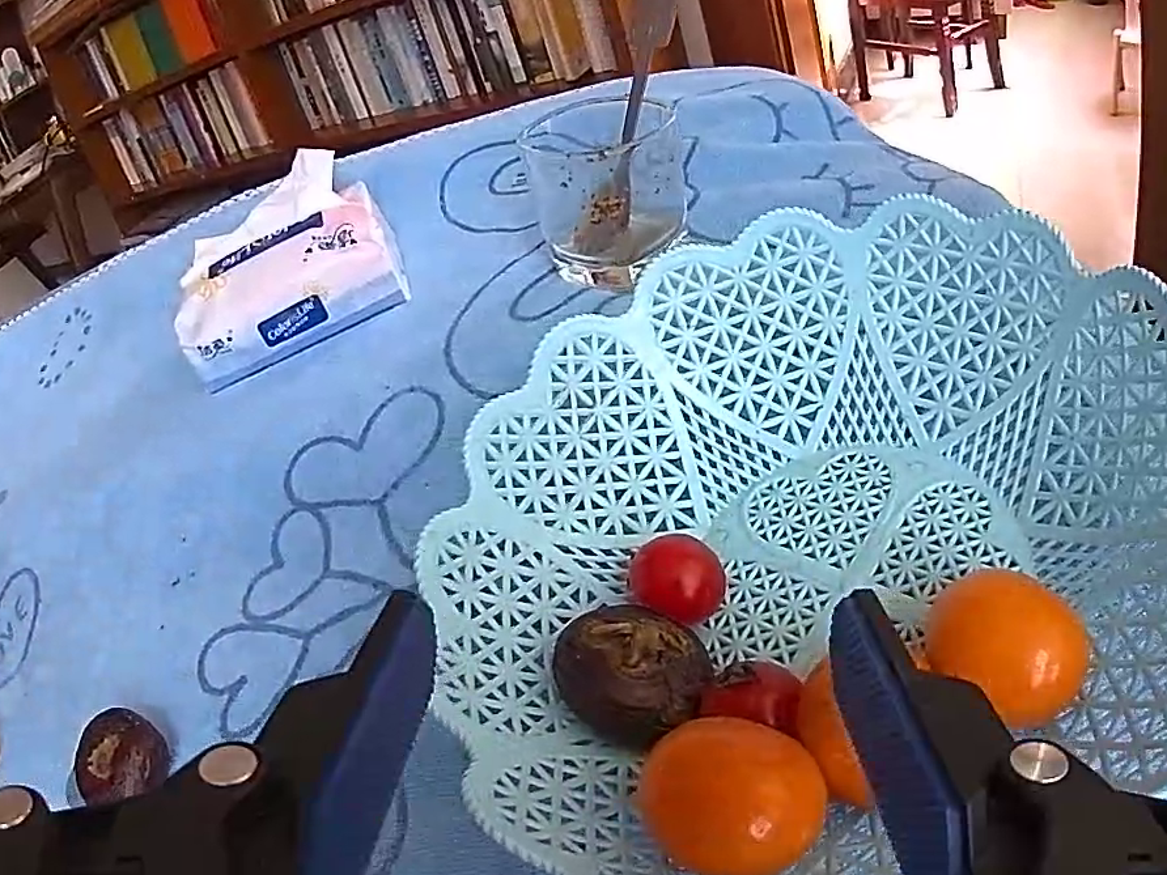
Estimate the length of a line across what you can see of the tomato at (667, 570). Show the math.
Real size ~ 2.7 cm
Endpoints: (633, 556), (724, 595)
Size in the image = sqrt((724 - 633)**2 + (595 - 556)**2) = 99 px
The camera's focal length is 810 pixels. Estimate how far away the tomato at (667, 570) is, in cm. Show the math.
Distance from the camera = focal length * real size / size in the image = 810 * 2.7 / 99 = 22.1 cm
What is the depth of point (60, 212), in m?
1.747
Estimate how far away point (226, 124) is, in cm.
162.5
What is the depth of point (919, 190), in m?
0.353
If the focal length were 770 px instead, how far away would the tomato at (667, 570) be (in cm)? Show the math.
Distance from the camera = focal length * real size / size in the image = 770 * 2.7 / 99 = 21.0 cm
